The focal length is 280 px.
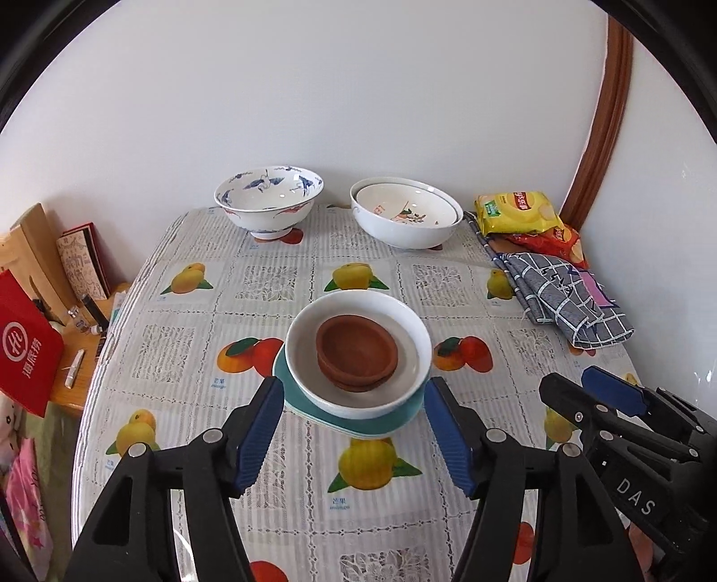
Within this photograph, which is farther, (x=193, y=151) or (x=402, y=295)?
(x=193, y=151)

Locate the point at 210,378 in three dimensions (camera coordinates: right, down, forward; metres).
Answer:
(-0.155, 0.073, 0.264)

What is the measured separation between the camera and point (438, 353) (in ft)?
1.032

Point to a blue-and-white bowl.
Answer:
(269, 204)

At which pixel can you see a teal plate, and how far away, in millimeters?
[359,423], 211 millimeters

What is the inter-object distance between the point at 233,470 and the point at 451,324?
32.6 cm

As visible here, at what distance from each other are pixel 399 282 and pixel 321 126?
1.076ft

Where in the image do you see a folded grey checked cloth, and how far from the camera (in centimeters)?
(569,300), 31.1 centimeters

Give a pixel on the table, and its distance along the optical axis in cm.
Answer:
(278, 502), 19.2 cm

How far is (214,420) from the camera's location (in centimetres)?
23.4

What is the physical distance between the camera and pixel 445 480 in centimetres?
21.7

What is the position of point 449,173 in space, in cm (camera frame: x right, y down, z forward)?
(20.5, -29.8, 51.3)

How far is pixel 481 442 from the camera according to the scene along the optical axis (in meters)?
0.073

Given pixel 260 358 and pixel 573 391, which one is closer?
pixel 573 391

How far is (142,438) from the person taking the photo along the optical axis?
0.662 ft

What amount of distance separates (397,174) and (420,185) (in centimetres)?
5.5

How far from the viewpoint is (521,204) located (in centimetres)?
44.9

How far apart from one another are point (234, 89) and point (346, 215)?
33.7cm

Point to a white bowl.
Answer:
[417, 345]

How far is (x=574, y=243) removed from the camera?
1.415 feet

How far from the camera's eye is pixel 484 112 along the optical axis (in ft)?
1.331

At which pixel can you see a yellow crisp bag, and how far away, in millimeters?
(516, 213), 448 millimeters

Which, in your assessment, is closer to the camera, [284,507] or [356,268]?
[284,507]
